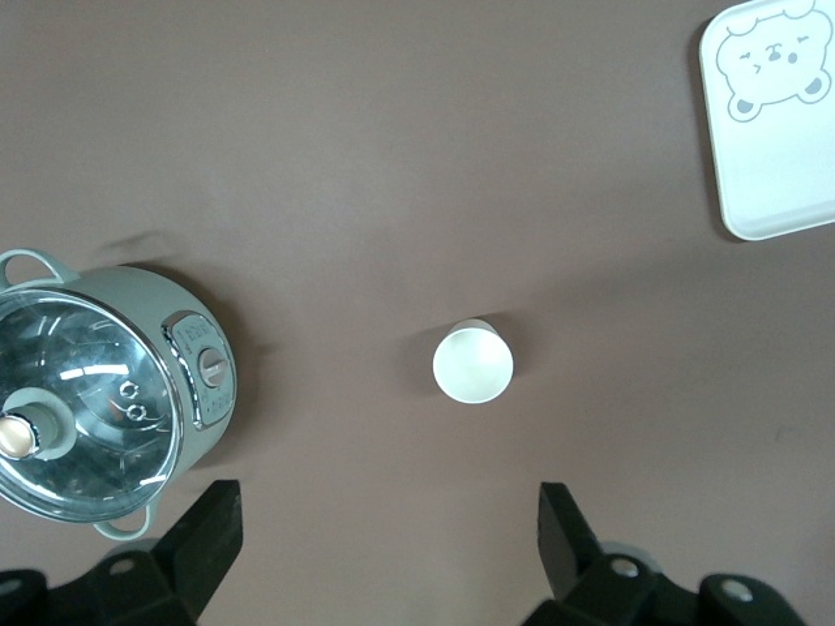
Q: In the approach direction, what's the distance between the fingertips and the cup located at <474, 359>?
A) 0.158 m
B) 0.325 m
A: B
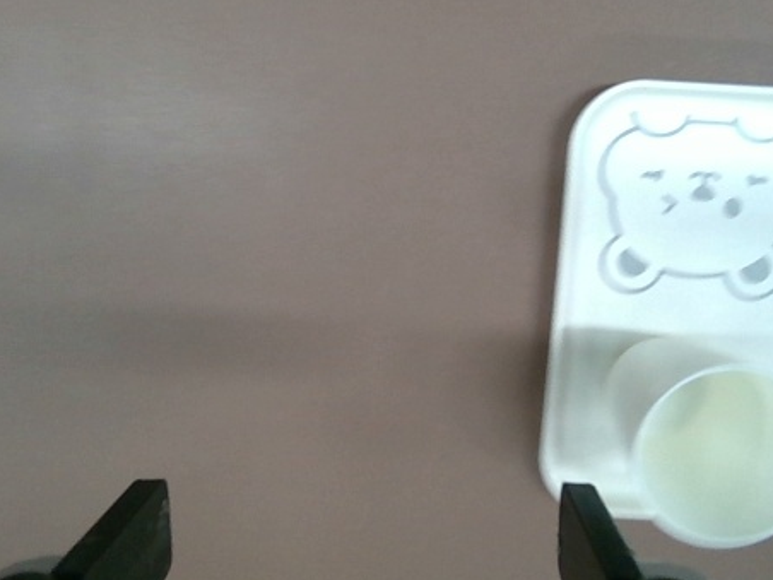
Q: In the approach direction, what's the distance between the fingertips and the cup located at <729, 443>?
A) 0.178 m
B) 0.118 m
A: A
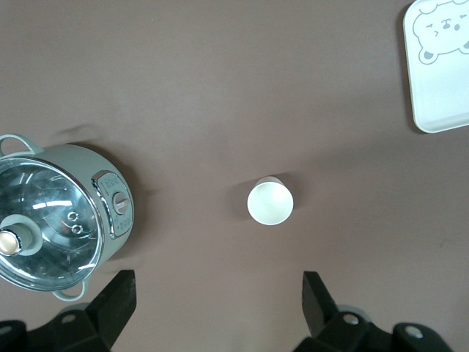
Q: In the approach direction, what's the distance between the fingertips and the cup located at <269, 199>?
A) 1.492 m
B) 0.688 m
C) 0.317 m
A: C
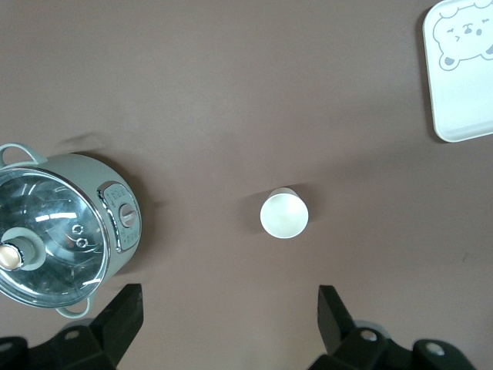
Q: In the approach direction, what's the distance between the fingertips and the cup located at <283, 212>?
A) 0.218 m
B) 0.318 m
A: B
